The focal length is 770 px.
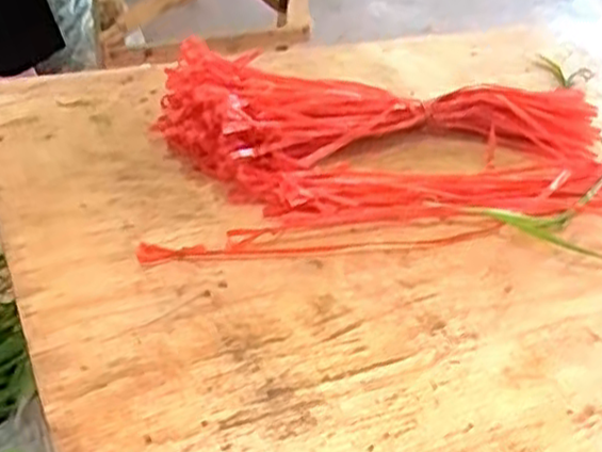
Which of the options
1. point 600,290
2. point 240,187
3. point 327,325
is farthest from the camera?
point 240,187

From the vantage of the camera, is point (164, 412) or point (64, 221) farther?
point (64, 221)

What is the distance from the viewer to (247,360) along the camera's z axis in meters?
0.409

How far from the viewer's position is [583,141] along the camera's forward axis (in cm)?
60.4

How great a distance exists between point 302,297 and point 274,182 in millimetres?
102

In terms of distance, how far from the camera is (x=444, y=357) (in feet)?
1.386

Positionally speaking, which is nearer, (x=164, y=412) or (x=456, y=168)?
(x=164, y=412)

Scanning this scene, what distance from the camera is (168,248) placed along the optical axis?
0.477 meters

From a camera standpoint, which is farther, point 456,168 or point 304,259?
point 456,168

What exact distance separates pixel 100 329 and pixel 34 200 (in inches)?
4.74

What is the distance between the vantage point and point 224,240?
486mm

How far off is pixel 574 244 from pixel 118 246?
11.74 inches

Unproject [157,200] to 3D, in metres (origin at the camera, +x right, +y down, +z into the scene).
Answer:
(-0.094, -0.016, 0.513)

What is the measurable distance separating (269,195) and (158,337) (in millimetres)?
140

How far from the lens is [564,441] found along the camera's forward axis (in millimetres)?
379

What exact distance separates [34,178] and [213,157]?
0.386 ft

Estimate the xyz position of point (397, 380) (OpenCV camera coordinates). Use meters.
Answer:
(0.051, 0.081, 0.407)

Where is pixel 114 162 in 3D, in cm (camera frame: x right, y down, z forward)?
(-12.8, -4.3, 53.6)

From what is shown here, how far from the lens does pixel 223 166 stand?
0.527 metres

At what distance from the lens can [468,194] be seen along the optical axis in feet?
1.789

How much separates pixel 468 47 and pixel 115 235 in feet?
1.414

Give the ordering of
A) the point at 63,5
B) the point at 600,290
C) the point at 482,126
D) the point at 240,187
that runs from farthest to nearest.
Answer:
the point at 63,5 > the point at 482,126 > the point at 240,187 > the point at 600,290

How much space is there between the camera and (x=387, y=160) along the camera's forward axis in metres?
0.569
